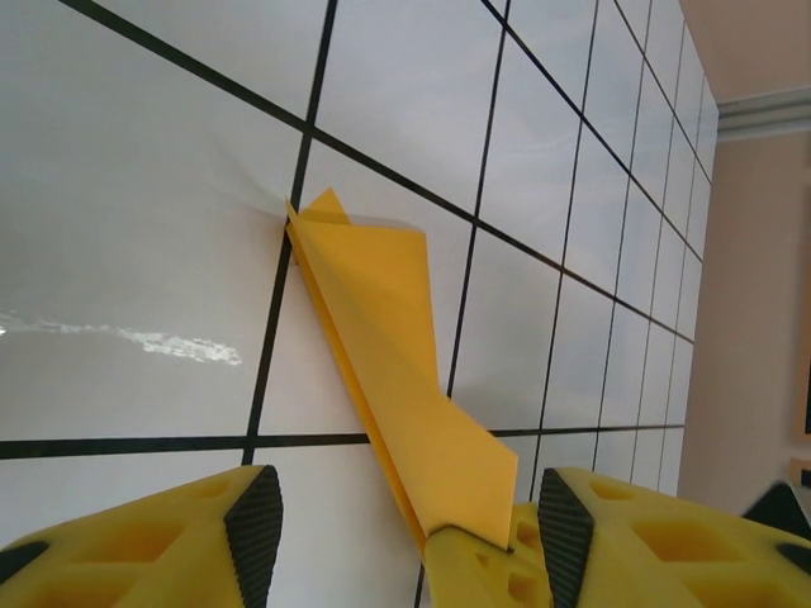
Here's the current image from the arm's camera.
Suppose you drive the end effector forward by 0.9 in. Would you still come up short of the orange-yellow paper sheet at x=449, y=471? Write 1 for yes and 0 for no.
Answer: 1
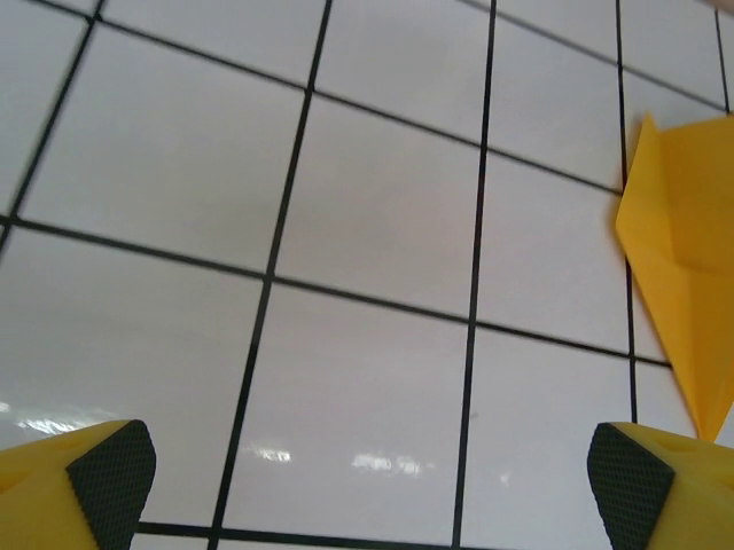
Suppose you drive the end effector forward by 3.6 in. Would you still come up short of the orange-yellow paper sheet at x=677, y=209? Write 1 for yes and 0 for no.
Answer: 1
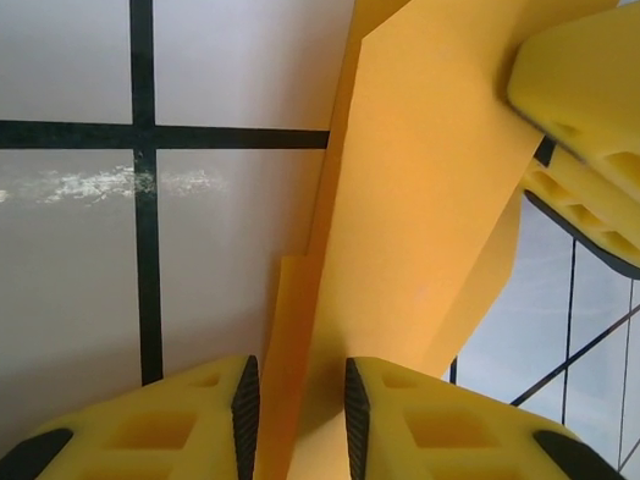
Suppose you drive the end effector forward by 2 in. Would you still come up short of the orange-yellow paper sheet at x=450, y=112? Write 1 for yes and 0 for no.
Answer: 0
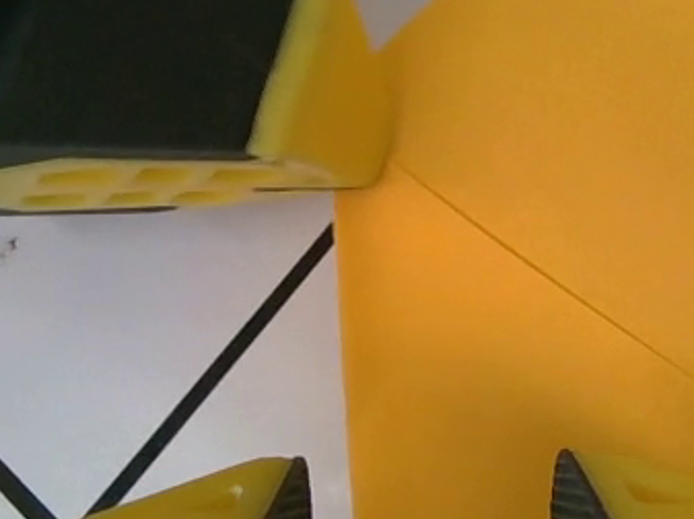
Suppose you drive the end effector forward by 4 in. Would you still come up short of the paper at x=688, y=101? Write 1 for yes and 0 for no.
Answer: 0
